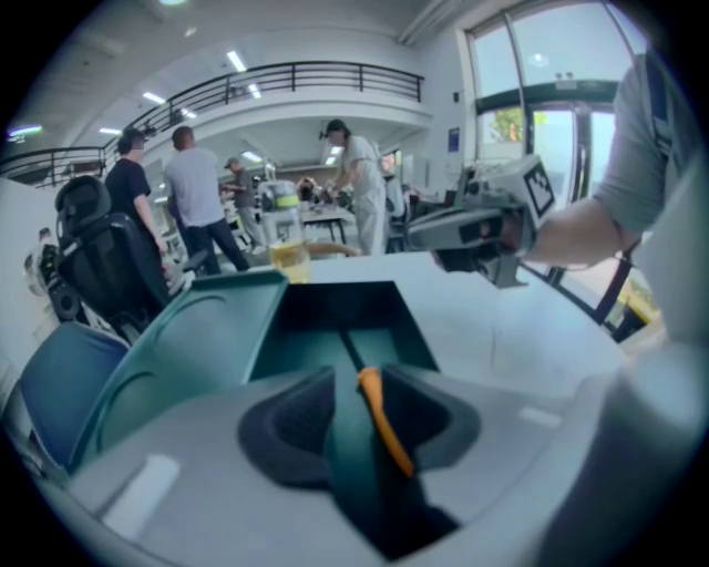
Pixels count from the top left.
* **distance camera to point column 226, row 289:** 0.169 metres
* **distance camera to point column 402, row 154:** 3.807 metres
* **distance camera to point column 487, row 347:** 0.170 metres
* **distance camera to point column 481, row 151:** 1.975 metres
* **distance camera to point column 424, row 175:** 3.057 metres
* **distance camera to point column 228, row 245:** 1.272 metres
